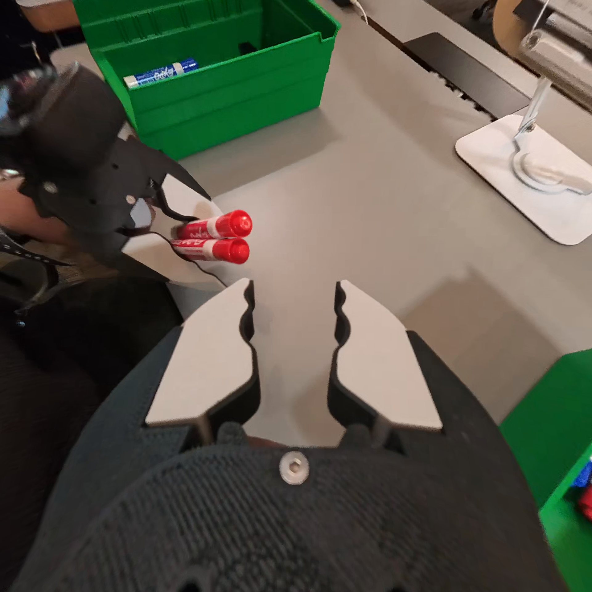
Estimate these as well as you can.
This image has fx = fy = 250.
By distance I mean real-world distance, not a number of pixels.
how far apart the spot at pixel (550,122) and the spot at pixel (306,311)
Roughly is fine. Straight line: 55 centimetres.
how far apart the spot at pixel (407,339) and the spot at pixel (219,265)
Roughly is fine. Straight line: 26 centimetres.
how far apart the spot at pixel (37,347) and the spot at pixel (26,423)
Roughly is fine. Straight line: 8 centimetres.
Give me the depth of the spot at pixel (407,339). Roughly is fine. Roughly 9 centimetres.
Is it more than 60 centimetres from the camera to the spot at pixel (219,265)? nope
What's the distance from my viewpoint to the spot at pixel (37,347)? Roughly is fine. It's 25 centimetres away.
